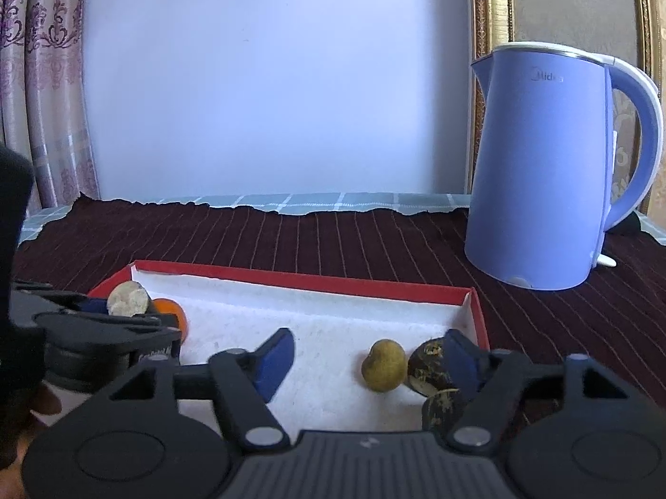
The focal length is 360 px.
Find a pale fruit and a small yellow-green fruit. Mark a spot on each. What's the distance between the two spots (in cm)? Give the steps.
Pale fruit: at (126, 299), depth ≈ 19.4 cm
Small yellow-green fruit: at (383, 365), depth ≈ 20.2 cm
Offset in the image plane ≈ 17.3 cm
Depth offset = 20.2 - 19.4 = 0.8 cm
Straight-line distance = √(offset in the image plane² + depth offset²) = √(17.3² + 0.8²) = 17.3 cm
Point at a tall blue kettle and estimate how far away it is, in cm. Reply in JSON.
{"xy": [538, 175], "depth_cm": 29.2}
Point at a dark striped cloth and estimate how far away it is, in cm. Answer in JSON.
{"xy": [381, 242], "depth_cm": 42.0}
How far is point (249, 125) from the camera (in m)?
0.82
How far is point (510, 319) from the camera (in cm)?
27.7
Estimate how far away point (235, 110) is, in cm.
81.0
